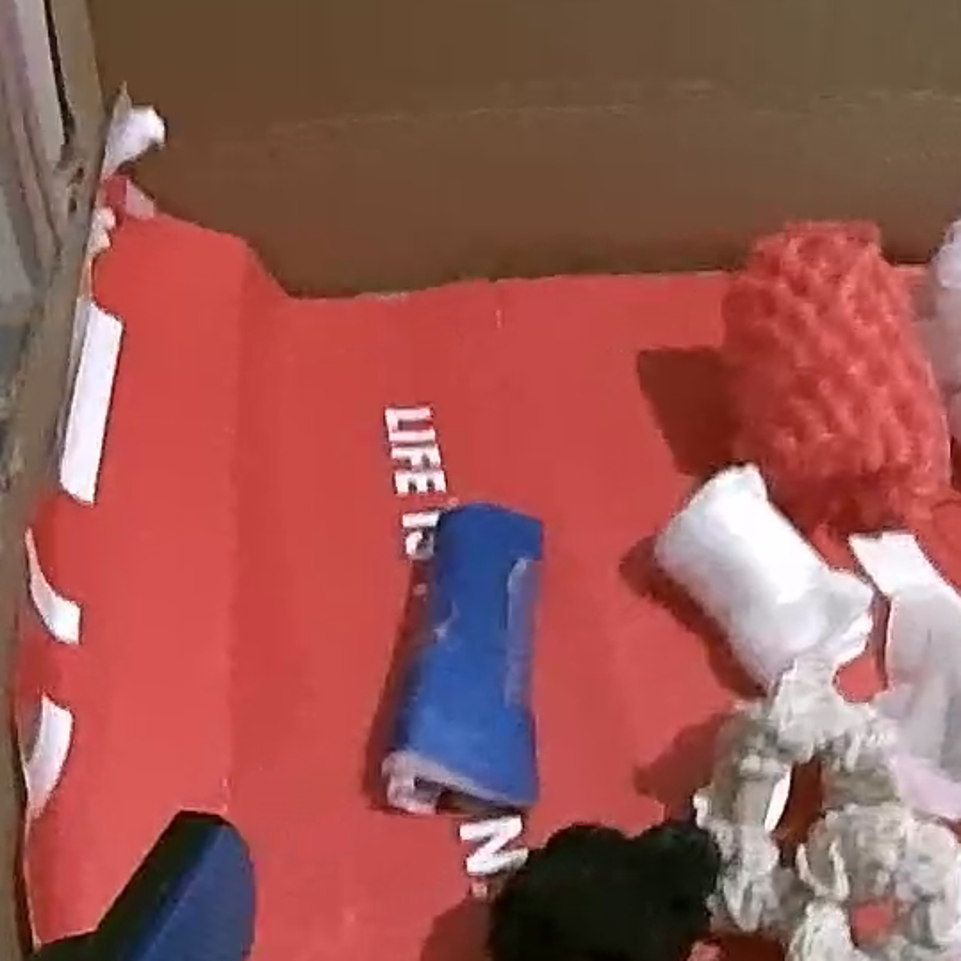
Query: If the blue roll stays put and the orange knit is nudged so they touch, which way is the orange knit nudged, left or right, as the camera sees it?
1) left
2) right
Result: 1) left
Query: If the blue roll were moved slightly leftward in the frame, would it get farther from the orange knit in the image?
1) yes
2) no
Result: 1) yes
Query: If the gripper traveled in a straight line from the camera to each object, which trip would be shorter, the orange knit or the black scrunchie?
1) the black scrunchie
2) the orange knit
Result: 1) the black scrunchie
